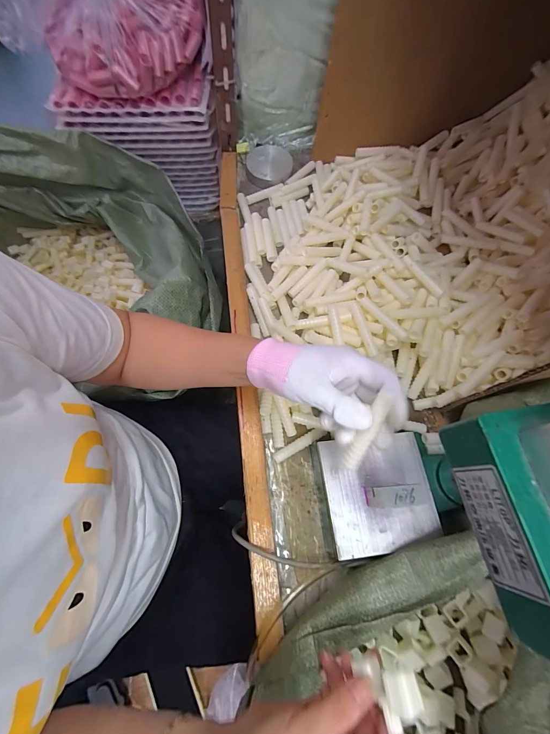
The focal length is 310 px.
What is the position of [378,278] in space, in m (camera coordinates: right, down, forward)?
(0.158, -0.136, 0.477)

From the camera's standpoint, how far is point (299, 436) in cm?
41.4

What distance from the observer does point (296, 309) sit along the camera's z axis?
47.9 cm

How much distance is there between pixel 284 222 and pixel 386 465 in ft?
1.401

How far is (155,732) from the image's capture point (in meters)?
0.251

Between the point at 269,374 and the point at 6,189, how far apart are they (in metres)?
0.703

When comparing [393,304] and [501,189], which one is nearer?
[393,304]

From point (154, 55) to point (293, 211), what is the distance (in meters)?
0.360

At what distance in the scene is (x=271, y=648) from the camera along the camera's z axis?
32.1cm

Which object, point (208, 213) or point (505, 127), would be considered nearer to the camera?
point (505, 127)

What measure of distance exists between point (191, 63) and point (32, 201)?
0.418 metres

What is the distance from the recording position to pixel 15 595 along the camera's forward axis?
18.4 centimetres

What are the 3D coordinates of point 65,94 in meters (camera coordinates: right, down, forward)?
(-0.394, -0.512, 0.551)

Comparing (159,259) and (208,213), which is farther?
(208,213)

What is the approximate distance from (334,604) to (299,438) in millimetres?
172

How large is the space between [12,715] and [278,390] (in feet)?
0.827

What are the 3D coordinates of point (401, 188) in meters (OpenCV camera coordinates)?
(0.213, -0.301, 0.519)

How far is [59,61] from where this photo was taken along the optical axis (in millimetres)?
550

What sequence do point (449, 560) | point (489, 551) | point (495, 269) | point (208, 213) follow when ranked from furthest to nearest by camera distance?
point (208, 213) → point (495, 269) → point (449, 560) → point (489, 551)

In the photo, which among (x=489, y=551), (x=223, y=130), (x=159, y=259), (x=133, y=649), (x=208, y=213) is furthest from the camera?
(x=208, y=213)

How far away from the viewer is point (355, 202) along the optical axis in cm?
51.6

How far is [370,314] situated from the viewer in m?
0.441

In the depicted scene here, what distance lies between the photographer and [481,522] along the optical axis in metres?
0.147
